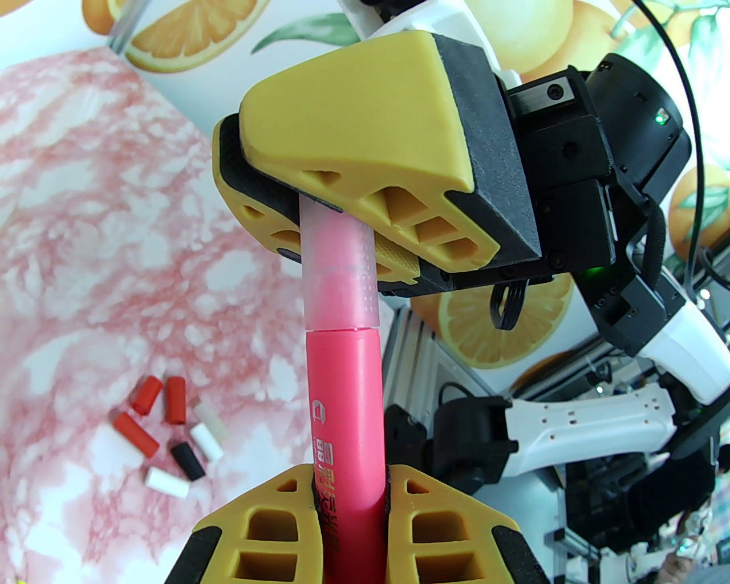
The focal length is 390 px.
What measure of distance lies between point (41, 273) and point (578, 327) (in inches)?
29.45

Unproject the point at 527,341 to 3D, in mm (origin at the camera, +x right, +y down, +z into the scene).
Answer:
(306, 85, 627)

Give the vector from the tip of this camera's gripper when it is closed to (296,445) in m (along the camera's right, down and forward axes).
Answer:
(-0.049, 0.098, 0.250)

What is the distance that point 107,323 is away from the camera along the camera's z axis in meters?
0.270

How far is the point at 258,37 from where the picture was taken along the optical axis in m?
0.459

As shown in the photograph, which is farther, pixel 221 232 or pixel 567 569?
pixel 567 569

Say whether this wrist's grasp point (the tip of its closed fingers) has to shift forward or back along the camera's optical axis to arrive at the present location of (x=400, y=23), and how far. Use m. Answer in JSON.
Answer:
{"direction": "forward", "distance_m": 0.025}

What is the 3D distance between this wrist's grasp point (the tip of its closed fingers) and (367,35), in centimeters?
15.5

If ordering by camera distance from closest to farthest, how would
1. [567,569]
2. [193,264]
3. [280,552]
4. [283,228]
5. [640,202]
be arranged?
[280,552]
[283,228]
[640,202]
[193,264]
[567,569]

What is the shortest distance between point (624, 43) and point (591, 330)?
48.9cm

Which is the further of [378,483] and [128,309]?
[128,309]

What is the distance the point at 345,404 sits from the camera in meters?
0.070

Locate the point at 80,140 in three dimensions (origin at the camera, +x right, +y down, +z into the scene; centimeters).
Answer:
(-32.0, -18.0, 33.1)

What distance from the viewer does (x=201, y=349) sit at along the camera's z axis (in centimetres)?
32.8

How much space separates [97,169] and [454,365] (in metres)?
0.613

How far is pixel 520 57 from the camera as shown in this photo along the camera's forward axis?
401mm

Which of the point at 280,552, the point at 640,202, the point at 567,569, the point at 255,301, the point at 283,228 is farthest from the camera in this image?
the point at 567,569

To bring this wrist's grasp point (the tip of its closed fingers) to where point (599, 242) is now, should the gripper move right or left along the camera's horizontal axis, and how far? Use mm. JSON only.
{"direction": "right", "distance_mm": 72}

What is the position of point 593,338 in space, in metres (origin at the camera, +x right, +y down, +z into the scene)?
(0.429, 0.080, 0.586)

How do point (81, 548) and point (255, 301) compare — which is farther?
point (255, 301)

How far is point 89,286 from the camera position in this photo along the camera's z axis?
27.3 centimetres

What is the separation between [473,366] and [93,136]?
70.7cm

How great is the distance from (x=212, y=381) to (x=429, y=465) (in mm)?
223

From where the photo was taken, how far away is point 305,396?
1.264 feet

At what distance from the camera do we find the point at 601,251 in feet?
0.290

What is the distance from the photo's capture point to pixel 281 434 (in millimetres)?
339

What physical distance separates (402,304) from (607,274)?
475mm
